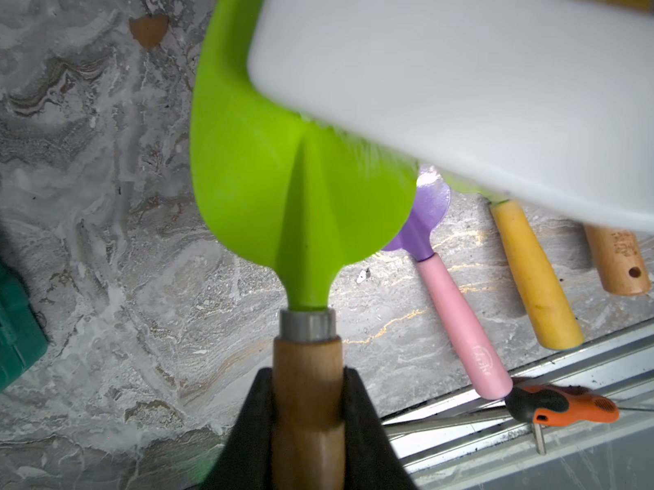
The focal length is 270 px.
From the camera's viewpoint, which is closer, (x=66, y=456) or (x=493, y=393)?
(x=493, y=393)

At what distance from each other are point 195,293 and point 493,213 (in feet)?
0.776

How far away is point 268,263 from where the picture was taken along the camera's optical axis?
0.093 metres

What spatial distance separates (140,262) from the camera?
0.211 meters

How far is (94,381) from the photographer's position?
0.235 m

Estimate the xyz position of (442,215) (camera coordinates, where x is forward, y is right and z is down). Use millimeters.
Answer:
(211, 86, -21)

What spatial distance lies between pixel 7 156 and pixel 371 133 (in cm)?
28.2

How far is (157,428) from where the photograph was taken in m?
0.249

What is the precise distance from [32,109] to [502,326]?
1.285 feet

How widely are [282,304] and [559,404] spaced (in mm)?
227

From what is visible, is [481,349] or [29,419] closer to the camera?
[481,349]

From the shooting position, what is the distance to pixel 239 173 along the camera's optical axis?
85 mm

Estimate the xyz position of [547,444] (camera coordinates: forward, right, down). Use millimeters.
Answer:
(259, 192, 163)

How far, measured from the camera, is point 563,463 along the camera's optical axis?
10.44 inches

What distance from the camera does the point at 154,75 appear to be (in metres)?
0.180

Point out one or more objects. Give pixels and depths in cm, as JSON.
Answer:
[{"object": "green-bladed hand trowel", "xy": [286, 169], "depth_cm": 8.8}]

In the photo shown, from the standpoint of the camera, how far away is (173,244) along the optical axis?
0.209 metres

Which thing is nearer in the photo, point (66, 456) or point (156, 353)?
point (156, 353)
